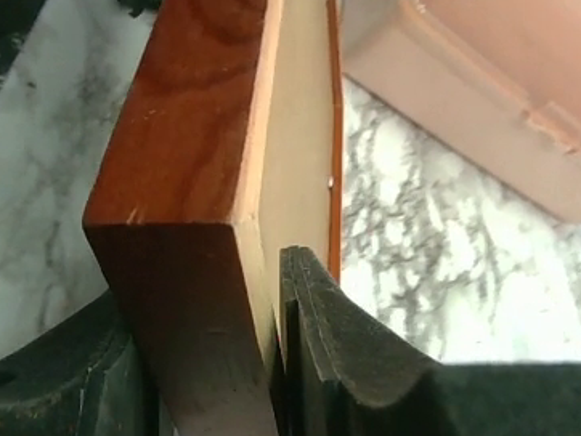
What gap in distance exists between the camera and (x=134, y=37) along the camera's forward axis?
0.490 meters

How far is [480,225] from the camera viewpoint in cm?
69.6

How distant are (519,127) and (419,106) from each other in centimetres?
10.1

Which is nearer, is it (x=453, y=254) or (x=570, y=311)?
(x=453, y=254)

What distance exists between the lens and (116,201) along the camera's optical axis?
79 millimetres

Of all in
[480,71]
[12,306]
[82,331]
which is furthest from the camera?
[480,71]

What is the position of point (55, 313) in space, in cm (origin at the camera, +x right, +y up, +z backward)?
(-14.2, -5.8, -37.7)

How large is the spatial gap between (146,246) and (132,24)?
457 mm

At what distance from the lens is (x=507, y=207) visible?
747 millimetres

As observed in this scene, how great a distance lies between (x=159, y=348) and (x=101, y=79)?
39.7 cm

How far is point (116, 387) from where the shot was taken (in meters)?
0.081

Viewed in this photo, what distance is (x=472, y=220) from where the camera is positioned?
691 millimetres

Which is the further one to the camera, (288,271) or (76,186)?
(76,186)

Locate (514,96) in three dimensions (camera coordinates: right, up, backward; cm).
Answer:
(21.4, 11.6, -60.5)

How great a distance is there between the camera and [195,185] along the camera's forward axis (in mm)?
80

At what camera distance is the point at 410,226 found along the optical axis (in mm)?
618

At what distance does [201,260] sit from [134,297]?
0.047 ft

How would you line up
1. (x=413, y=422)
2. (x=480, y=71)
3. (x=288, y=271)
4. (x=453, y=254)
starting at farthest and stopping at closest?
(x=453, y=254) → (x=480, y=71) → (x=288, y=271) → (x=413, y=422)

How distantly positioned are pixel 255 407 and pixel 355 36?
1.787 ft

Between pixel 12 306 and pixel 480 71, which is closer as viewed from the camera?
pixel 12 306

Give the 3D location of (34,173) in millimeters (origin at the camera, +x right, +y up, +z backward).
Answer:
(-166, 29, -399)

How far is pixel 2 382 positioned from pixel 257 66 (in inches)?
2.16

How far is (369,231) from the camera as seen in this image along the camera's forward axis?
579mm
